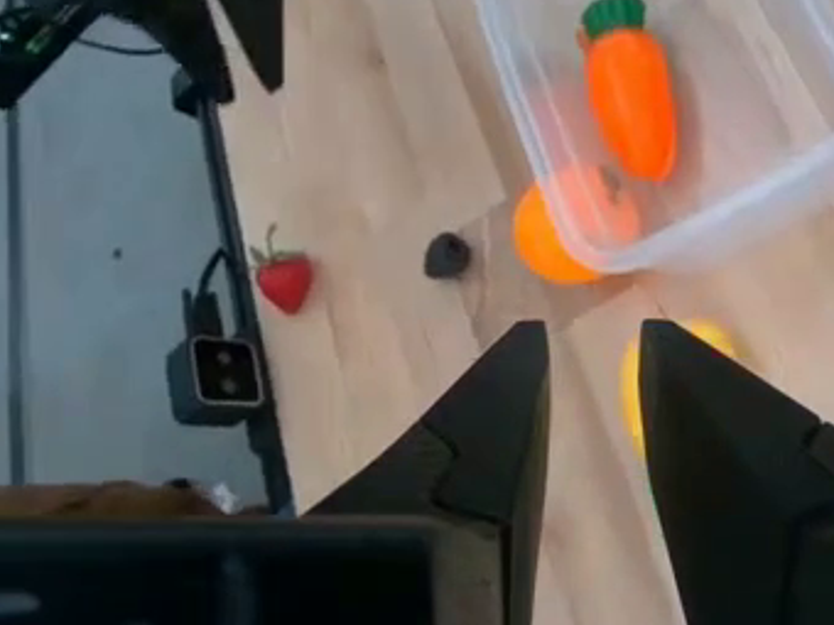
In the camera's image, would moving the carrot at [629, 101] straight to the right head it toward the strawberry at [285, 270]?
no
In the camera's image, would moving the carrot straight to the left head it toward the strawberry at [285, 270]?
yes
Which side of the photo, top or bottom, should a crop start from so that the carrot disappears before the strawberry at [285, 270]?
top
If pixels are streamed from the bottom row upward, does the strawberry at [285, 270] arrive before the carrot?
yes
